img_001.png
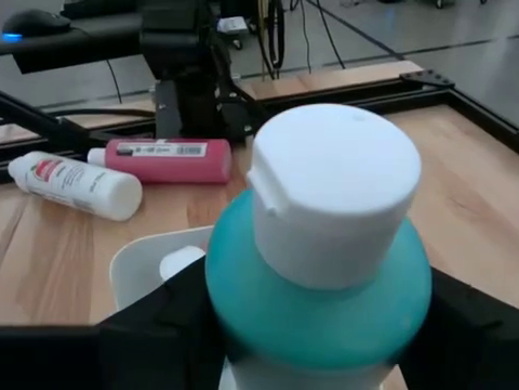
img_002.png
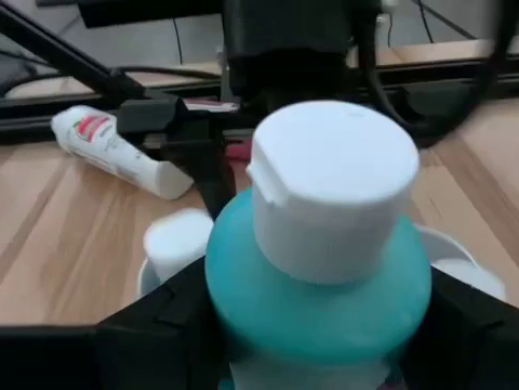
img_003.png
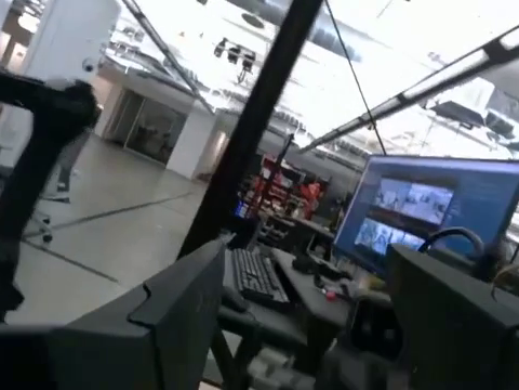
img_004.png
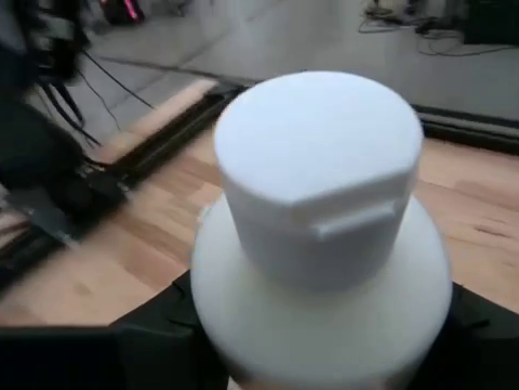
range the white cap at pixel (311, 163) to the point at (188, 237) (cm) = 45
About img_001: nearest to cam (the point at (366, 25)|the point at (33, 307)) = point at (33, 307)
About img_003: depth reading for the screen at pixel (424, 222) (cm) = 98
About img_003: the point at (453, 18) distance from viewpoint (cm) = 270
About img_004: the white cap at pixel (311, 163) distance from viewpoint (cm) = 4
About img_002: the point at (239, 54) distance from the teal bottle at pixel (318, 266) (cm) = 10
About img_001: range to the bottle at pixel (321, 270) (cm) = 6
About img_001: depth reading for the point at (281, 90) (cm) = 59
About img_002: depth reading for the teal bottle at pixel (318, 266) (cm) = 6
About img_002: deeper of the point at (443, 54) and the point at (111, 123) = point at (443, 54)
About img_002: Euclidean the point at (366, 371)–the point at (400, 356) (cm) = 1
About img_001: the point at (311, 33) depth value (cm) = 355
